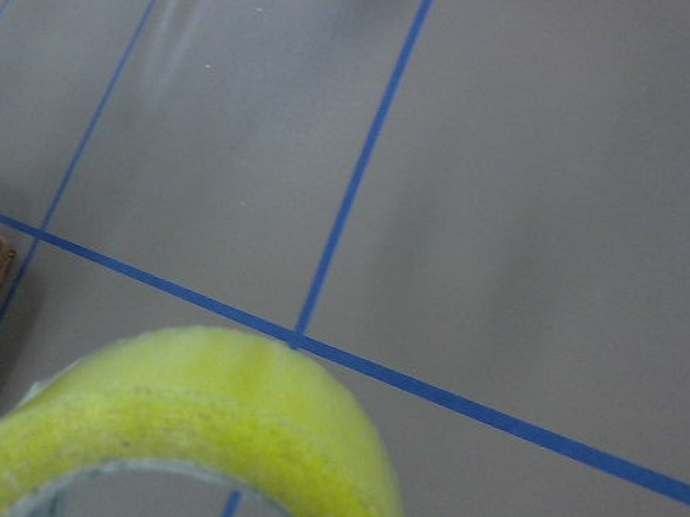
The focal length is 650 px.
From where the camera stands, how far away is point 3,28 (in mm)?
992

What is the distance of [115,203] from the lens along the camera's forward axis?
685 mm

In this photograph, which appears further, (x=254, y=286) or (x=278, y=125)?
(x=278, y=125)

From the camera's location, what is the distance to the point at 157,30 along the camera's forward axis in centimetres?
76.4

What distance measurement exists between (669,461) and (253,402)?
0.319 metres

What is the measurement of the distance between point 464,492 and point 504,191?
0.203 metres

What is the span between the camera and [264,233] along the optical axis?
1.842 feet

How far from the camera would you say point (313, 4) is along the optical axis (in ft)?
2.088

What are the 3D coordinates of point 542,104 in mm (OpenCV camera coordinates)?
(142, -112, 472)

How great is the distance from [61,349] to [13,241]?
0.640ft

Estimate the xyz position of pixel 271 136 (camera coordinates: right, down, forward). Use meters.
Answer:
(-0.069, -0.114, 0.600)

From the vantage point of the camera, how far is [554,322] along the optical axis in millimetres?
412

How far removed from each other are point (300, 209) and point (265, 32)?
0.225 meters

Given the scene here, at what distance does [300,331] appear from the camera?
0.506 meters

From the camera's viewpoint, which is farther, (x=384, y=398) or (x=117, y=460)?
(x=384, y=398)

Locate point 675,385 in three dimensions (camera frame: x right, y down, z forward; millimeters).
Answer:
(182, 70, 367)

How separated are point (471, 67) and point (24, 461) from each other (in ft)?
1.552

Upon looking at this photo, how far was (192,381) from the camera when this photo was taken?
0.373ft

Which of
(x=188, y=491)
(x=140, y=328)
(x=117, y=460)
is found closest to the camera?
(x=117, y=460)

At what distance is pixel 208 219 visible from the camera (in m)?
0.603

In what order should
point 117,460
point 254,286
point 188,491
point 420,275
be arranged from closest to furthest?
point 117,460 → point 420,275 → point 188,491 → point 254,286

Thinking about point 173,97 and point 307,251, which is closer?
point 307,251

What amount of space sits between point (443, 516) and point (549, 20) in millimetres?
364
